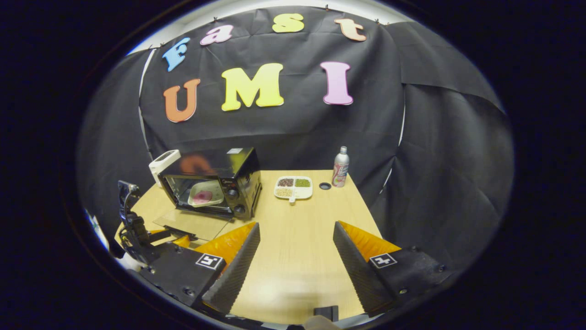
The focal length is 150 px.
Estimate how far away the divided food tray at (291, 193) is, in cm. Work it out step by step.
Real size ≈ 16.0 cm
Edges: (274, 189), (312, 189)
Size in the image = 312 - 274 = 38 px
Distance = focal length * real size / size in the image = 150 * 16.0 / 38 = 63.2 cm
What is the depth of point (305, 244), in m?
0.37
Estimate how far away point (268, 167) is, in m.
0.87
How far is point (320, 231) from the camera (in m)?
0.41
